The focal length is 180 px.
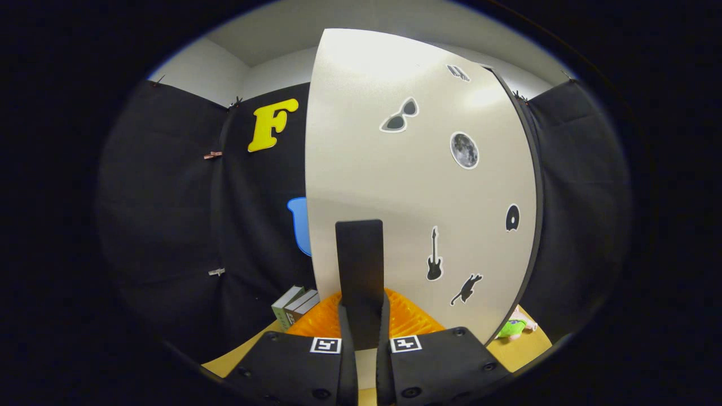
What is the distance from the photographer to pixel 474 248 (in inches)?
6.19

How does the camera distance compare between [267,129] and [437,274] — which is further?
[267,129]

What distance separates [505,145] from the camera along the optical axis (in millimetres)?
152

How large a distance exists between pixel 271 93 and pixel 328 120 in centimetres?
81.1

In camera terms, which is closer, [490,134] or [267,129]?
[490,134]

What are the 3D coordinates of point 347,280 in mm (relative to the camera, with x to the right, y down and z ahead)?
(-12, 54, 115)

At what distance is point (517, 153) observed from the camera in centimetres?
15.4

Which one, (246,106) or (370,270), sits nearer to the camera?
(370,270)

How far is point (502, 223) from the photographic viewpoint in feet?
0.521

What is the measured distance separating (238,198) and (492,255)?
2.364 feet

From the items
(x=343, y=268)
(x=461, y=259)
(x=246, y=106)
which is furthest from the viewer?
(x=246, y=106)

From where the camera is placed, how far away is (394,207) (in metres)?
0.149

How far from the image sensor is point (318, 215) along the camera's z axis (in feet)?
0.462

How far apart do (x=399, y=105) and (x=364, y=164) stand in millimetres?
76

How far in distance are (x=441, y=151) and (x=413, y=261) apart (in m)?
0.116

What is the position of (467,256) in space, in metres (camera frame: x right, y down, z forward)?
(0.100, 0.052, 0.157)

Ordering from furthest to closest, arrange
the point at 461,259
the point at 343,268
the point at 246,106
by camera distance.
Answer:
the point at 246,106 → the point at 461,259 → the point at 343,268

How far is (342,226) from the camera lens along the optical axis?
11.4 cm

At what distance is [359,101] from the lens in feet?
0.459

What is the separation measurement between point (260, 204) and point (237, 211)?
100mm

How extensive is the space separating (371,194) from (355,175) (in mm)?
22

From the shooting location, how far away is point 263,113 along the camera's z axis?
1.951 ft

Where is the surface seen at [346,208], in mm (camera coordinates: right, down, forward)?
(-16, -2, 145)
